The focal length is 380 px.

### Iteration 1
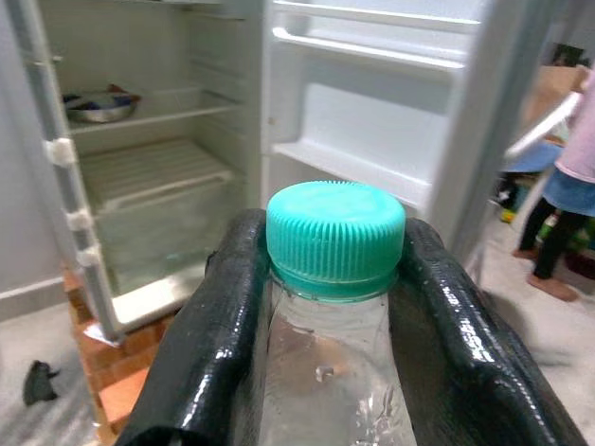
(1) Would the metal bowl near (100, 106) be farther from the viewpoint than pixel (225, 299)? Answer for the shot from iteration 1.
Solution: yes

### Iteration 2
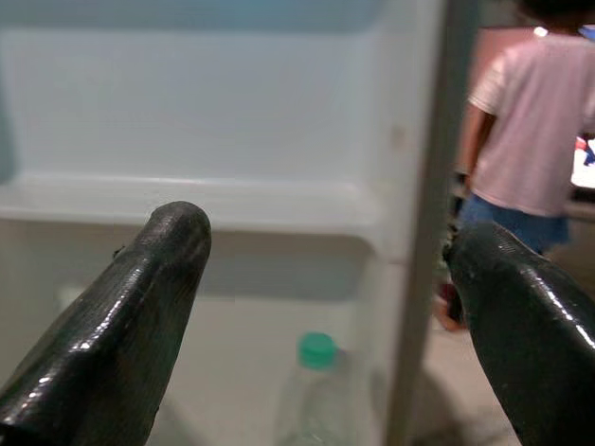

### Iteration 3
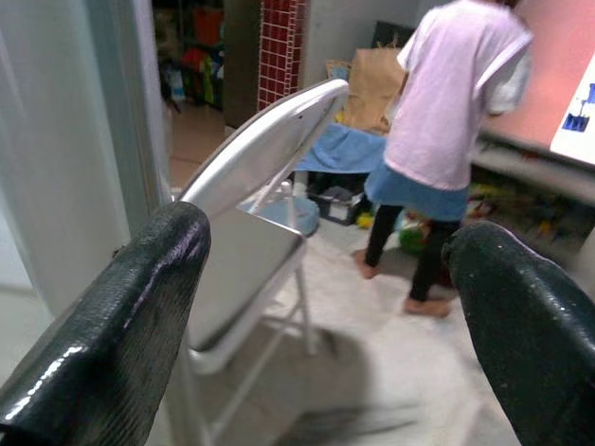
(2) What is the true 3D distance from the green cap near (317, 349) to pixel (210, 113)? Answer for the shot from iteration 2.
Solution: 19.1cm
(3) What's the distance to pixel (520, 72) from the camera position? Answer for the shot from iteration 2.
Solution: 94.9cm

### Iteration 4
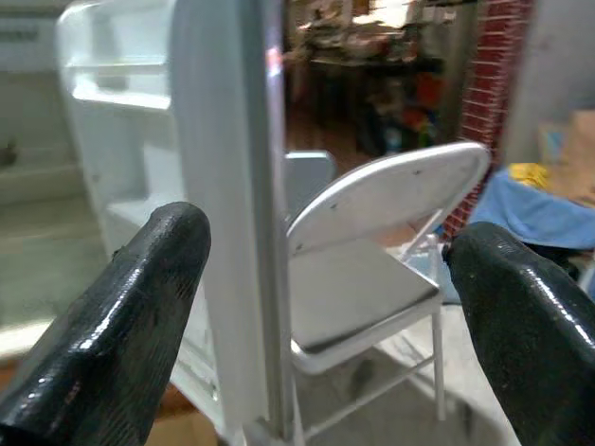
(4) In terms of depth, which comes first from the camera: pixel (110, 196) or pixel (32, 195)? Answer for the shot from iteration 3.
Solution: pixel (32, 195)
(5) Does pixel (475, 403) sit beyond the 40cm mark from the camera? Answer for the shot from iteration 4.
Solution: yes
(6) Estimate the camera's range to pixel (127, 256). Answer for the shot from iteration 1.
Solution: 85.3cm
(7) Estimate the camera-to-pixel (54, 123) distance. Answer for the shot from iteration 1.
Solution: 56.4cm
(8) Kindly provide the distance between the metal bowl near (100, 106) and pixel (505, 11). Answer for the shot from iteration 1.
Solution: 64.3cm
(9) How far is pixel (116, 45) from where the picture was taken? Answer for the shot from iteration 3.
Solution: 27.1cm
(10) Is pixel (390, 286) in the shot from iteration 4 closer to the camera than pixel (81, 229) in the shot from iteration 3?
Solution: no
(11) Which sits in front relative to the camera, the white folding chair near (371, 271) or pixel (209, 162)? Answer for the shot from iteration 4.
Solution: pixel (209, 162)
